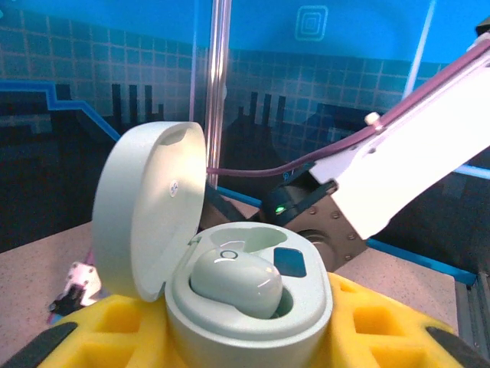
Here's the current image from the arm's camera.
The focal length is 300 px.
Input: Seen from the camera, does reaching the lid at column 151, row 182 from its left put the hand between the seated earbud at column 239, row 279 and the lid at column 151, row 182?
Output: No.
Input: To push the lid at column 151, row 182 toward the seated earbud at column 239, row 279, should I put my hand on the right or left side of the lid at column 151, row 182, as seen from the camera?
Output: Left.
